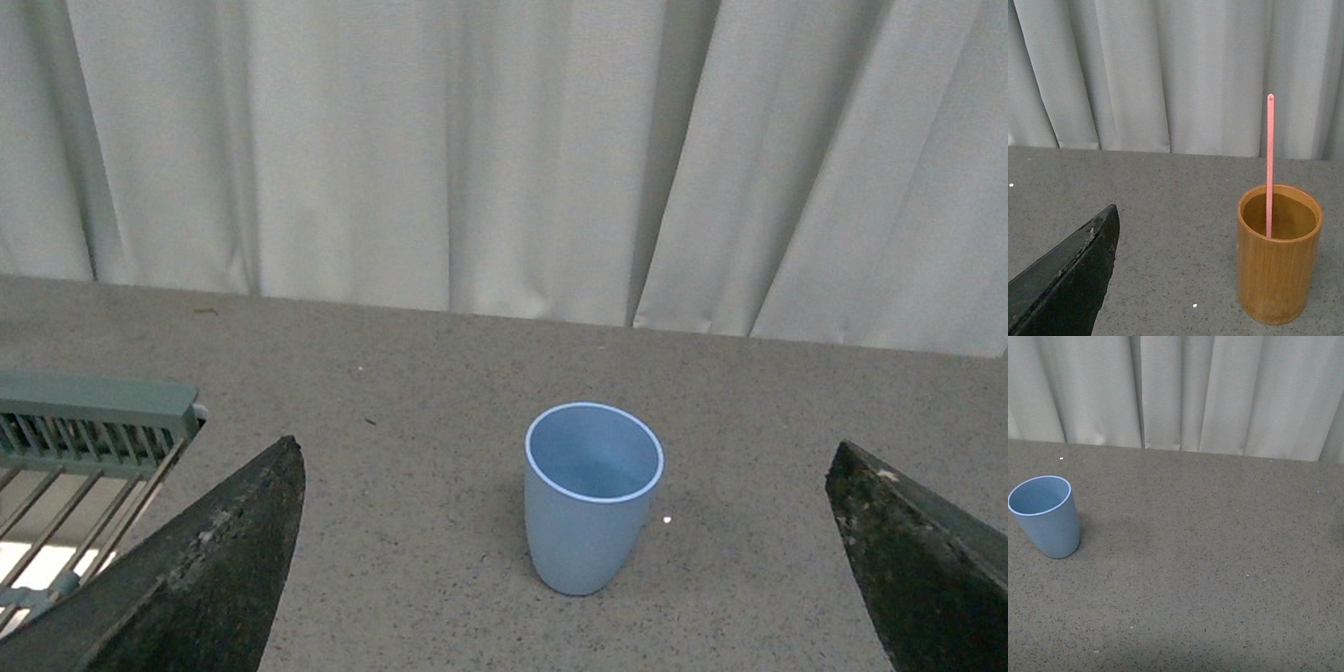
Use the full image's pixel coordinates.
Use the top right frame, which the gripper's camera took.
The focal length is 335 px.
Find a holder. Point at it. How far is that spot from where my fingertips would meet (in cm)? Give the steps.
Where the fingertips would meet: at (1248, 213), depth ≈ 10.0 cm
Holder: at (1279, 256), depth ≈ 30.2 cm
Forward = object depth - fingertip depth = 30.2 - 10.0 = 20.2 cm
Right of the fingertips ≈ 4.5 cm
Down from the fingertips ≈ 8.4 cm
Straight-line distance = √(forward² + right² + down²) = √(20.2² + 4.5² + 8.4²) = 22.3 cm
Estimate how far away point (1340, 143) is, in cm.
66.2
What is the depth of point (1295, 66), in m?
0.56
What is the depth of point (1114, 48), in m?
0.54
